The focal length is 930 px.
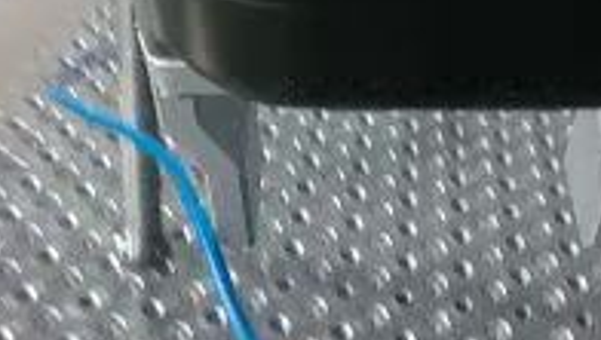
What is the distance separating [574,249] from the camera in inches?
13.43

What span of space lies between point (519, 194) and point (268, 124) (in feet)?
0.362

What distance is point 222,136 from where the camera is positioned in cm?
15.0

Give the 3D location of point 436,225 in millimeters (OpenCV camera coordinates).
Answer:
(51, 21, 346)

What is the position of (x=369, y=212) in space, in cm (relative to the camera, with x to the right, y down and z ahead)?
(2.6, 1.6, 34.9)

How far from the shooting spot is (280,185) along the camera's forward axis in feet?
1.185

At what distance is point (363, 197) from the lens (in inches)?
14.21

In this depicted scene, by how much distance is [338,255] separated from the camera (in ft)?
1.069

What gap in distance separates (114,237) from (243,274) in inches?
1.90

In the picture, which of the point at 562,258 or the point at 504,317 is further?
the point at 562,258

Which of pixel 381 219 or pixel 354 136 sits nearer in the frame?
pixel 381 219

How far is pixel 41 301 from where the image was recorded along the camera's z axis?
29.6 cm

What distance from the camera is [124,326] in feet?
0.958

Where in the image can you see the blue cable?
(219,289)

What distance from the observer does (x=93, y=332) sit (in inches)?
11.24

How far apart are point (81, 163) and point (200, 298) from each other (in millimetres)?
90

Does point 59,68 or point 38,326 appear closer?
point 38,326

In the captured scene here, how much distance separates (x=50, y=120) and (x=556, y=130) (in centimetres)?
21.9

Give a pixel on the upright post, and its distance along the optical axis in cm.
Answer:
(142, 163), 29.9 cm
